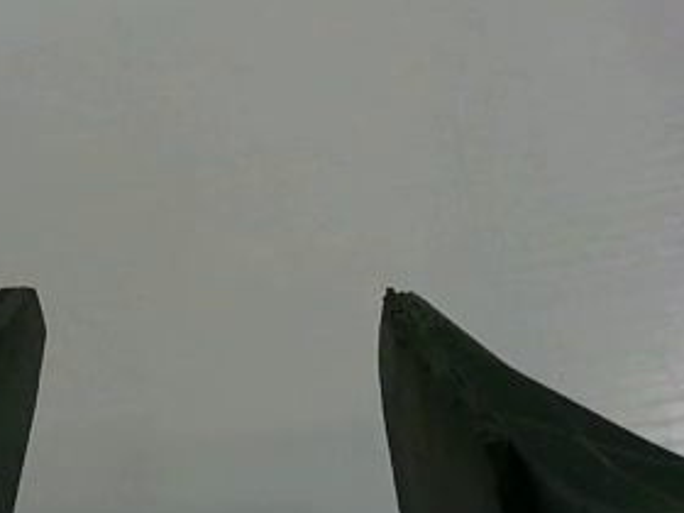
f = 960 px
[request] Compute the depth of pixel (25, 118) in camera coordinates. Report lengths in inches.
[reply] The camera depth at pixel (25, 118) is 12.1 in.
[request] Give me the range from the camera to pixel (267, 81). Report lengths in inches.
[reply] Pixel (267, 81) sits 11.6 in from the camera.
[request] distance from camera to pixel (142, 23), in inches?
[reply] The picture puts pixel (142, 23) at a depth of 12.1 in.
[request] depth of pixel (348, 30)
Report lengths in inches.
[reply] As far as I can tell, pixel (348, 30) is 11.6 in from the camera.
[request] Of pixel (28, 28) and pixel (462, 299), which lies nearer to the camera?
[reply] Checking pixel (28, 28) against pixel (462, 299), the one with less depth is pixel (462, 299).
